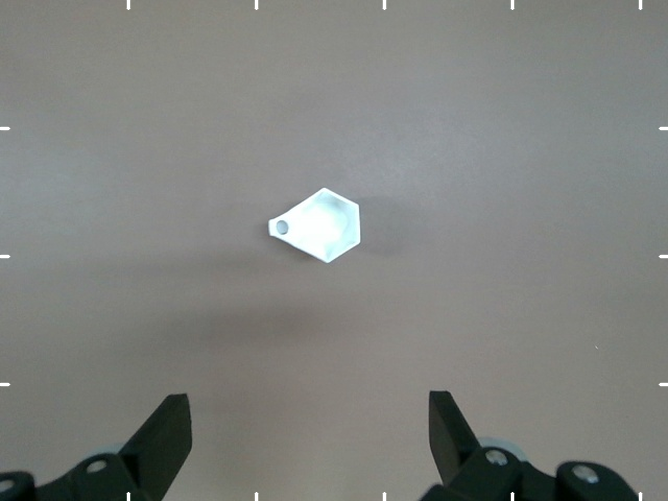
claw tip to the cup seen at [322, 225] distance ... 35.4 centimeters.
